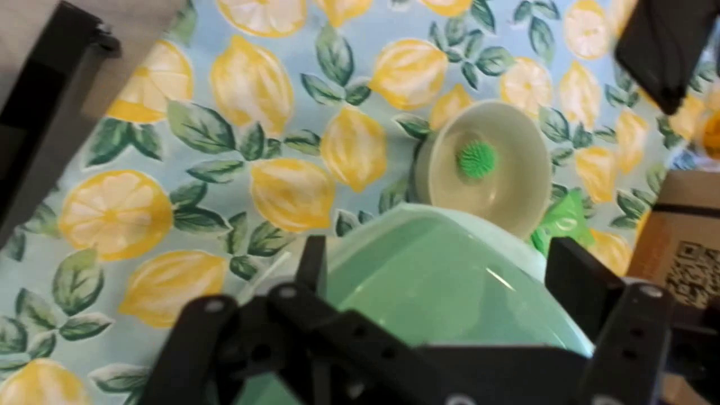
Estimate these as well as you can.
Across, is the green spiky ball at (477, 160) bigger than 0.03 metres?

Yes.

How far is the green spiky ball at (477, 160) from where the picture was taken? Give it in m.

About 0.433 metres.

